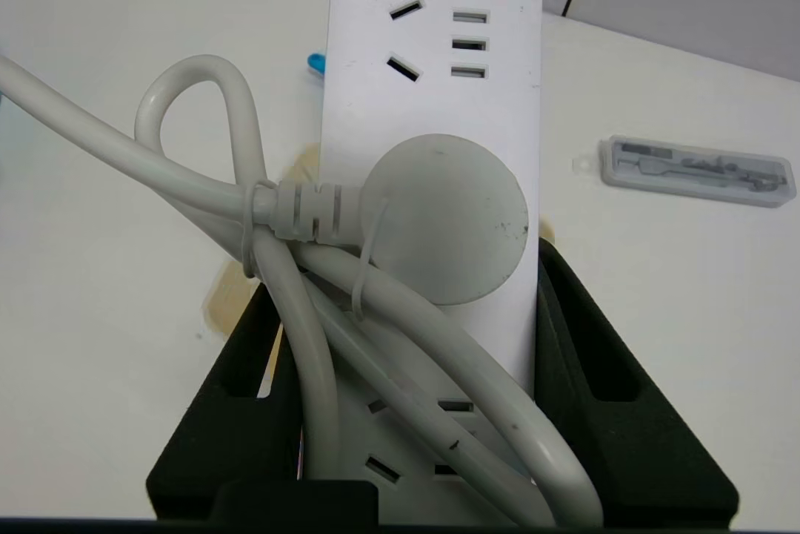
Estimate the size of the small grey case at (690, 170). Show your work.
Physical span ≈ 13.5 cm
Endpoints: (602, 159), (794, 185)
Apparent span = √((794 − 602)² + (185 − 159)²) = 194 px
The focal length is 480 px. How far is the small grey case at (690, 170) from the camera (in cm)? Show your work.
Distance = focal length × physical span / apparent span = 480 × 13.5 / 194 = 33.4 cm
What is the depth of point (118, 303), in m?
0.324
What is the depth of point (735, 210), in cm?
34.6
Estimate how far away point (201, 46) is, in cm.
42.3
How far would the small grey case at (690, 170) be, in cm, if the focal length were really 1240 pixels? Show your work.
Distance = focal length × physical span / apparent span = 1240 × 13.5 / 194 = 86.3 cm
